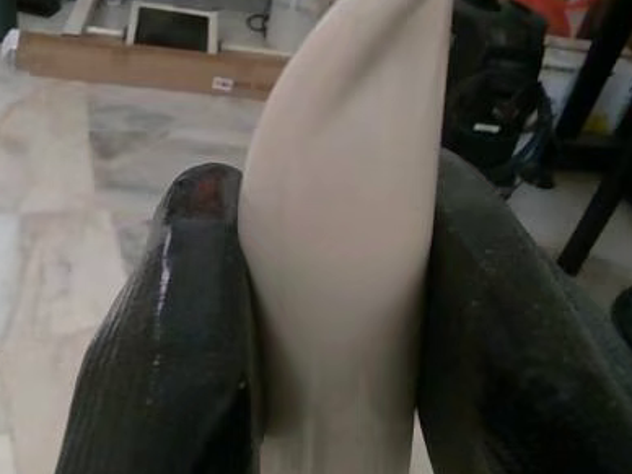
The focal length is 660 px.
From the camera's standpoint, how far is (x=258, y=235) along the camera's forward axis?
0.069m

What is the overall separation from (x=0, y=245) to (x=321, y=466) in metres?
1.134

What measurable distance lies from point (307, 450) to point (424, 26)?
51 mm

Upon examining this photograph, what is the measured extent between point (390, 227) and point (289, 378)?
22 millimetres

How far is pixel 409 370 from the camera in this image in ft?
0.252

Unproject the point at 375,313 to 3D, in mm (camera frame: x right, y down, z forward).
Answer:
(6, 8, 70)

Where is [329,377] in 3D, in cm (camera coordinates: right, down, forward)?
(0.1, 1.5, 7.5)

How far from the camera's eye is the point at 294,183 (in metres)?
0.064

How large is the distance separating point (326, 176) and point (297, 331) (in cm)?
1.9

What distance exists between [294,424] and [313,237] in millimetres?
26

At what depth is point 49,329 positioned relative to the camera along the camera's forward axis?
3.192ft

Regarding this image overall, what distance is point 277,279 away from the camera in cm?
6.9

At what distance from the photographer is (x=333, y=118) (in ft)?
0.197

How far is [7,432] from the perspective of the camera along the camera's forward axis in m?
0.835

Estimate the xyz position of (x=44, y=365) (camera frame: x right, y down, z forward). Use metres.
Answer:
(-0.390, 0.185, 0.922)

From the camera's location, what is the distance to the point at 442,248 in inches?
2.85

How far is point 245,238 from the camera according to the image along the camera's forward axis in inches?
2.83
